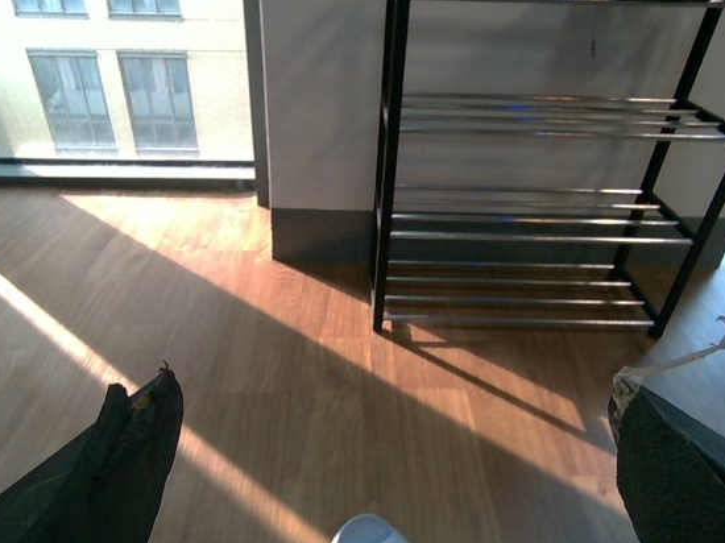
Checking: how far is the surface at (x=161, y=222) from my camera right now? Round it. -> 119 cm.
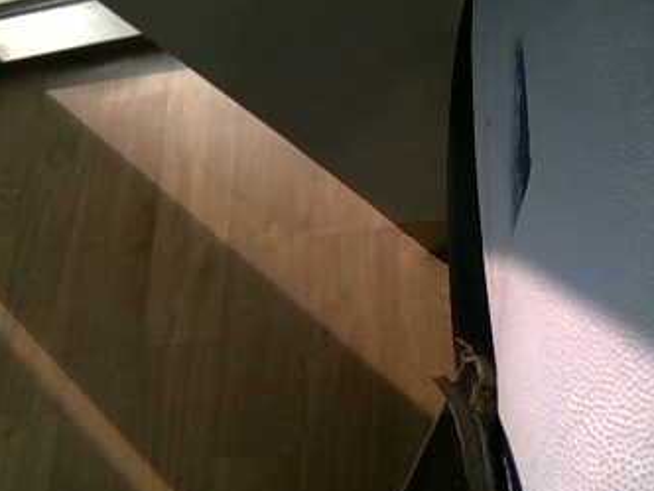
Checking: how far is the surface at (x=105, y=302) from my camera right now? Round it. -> 91 cm.
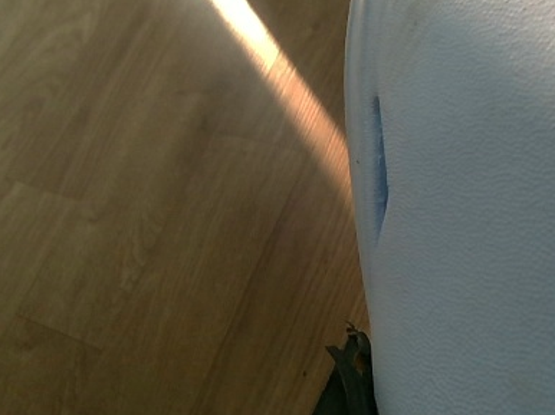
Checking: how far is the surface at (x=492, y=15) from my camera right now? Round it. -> 7 cm.
